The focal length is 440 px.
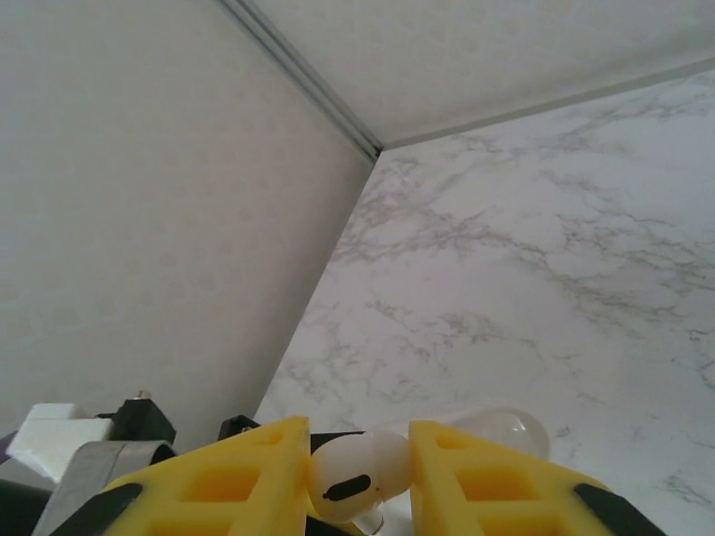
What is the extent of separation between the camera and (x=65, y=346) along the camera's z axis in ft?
1.88

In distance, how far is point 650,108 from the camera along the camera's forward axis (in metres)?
0.51

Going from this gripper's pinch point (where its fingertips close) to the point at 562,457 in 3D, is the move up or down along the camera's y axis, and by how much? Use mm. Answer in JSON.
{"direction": "down", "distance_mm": 132}

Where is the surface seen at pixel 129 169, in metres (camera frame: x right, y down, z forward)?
(-0.332, -0.143, 0.625)

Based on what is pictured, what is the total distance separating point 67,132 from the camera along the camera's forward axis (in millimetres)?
573

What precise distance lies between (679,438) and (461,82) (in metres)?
0.56

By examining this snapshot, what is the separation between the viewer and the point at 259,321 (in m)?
0.77

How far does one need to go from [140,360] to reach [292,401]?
0.23m

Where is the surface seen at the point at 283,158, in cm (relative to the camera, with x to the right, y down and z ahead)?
(-14.0, -20.2, 80.2)

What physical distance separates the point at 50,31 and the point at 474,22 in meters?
0.56

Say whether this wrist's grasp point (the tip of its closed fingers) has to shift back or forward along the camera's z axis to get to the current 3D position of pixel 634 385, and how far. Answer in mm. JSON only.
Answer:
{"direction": "forward", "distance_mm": 281}

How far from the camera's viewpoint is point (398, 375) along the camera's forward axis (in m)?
0.55

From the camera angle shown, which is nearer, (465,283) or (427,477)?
(427,477)

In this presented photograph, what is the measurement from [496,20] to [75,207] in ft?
2.01

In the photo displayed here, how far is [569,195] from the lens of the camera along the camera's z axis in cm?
52.3

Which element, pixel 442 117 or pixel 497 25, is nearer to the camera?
pixel 497 25

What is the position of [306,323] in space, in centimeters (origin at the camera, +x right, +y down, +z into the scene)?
(-8.9, 9.4, 74.0)

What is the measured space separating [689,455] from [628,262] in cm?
18.2

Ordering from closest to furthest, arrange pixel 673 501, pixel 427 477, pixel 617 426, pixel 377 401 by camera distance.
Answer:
pixel 427 477 < pixel 673 501 < pixel 617 426 < pixel 377 401

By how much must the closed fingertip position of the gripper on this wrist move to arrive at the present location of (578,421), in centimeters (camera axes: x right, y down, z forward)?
(19.6, 10.2, 29.6)

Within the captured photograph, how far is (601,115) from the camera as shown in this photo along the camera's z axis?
554 millimetres

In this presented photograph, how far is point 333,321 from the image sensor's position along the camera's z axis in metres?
0.69

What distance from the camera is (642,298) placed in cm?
40.7

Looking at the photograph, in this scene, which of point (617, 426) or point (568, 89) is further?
point (568, 89)

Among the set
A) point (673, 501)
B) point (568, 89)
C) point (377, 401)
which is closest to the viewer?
point (673, 501)

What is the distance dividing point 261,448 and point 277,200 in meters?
0.75

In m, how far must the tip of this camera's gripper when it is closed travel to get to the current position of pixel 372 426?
0.47
